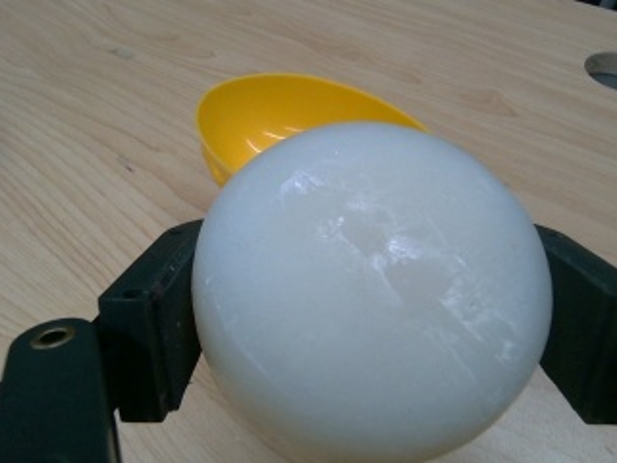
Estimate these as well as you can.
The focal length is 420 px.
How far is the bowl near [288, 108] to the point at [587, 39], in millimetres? 262 millimetres
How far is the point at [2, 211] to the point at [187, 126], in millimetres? 115 millimetres
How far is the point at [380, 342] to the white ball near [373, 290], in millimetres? 8 millimetres
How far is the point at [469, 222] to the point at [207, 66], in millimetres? 289 millimetres
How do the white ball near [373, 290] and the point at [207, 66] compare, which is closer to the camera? the white ball near [373, 290]
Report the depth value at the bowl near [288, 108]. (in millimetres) 213 millimetres
